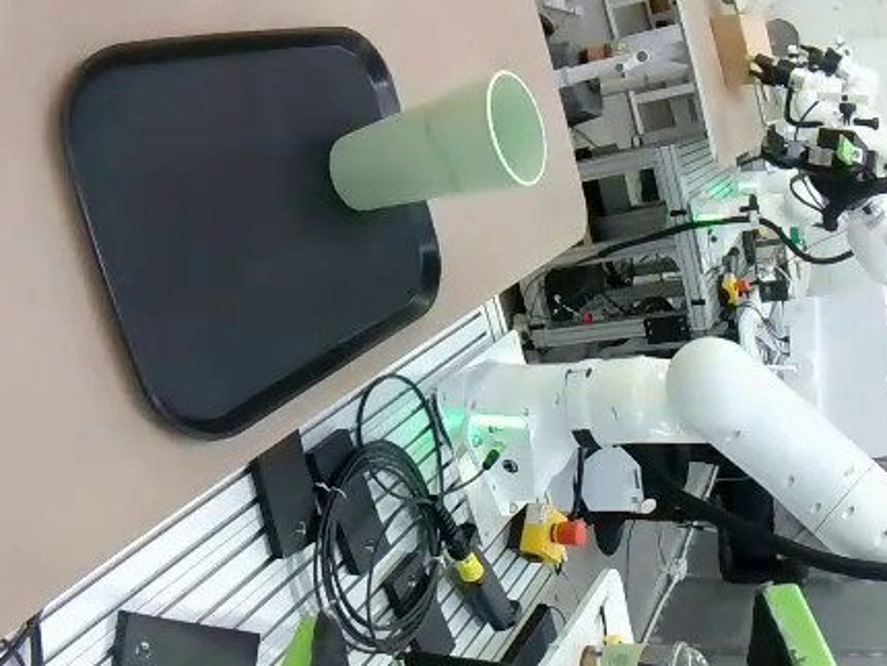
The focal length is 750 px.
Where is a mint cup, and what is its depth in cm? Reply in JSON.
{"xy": [473, 139], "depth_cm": 50.4}
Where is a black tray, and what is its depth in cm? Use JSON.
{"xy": [248, 283], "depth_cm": 50.4}
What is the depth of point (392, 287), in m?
0.645
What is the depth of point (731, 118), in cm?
226.6
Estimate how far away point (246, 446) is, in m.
0.493
